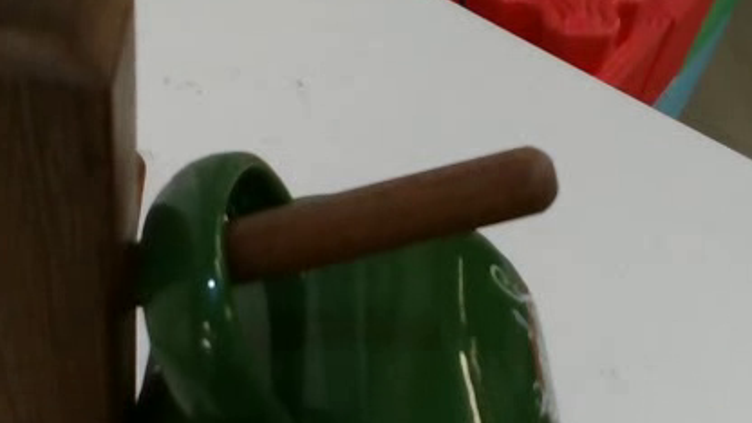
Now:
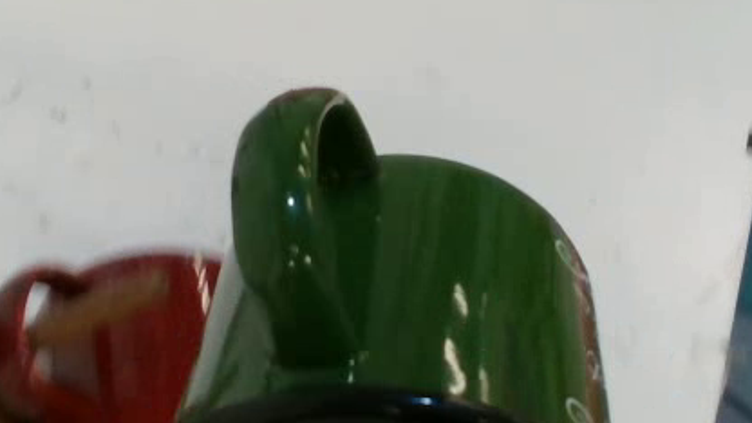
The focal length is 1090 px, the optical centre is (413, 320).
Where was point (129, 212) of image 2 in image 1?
out of view
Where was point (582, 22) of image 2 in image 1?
out of view
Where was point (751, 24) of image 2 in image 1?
out of view
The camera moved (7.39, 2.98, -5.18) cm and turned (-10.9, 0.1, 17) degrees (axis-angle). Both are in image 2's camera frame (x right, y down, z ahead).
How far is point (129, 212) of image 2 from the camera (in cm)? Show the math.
Match in image 1: out of view, so can't triangulate
Depth ≈ 52.1 cm
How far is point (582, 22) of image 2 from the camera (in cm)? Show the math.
Match in image 1: out of view, so can't triangulate
Depth ≈ 59.0 cm
